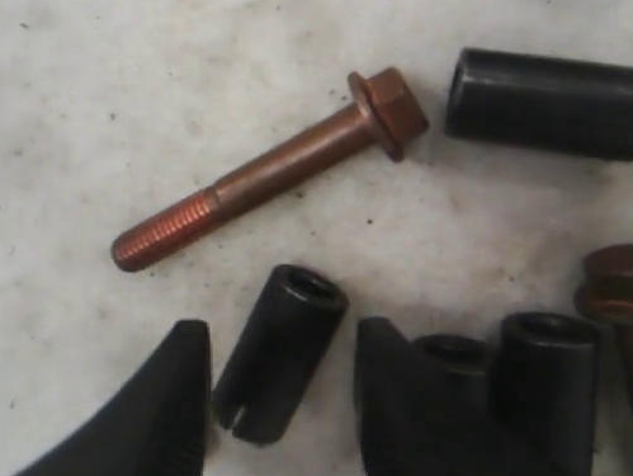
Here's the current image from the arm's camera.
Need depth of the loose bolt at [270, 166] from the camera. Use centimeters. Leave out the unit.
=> 12.6
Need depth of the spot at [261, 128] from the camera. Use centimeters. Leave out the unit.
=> 13.4
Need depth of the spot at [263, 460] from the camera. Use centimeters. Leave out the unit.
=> 14.8
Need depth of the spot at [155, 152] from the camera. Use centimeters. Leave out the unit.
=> 13.8
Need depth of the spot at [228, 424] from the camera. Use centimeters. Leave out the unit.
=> 13.1
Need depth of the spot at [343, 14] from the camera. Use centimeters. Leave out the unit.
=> 12.8
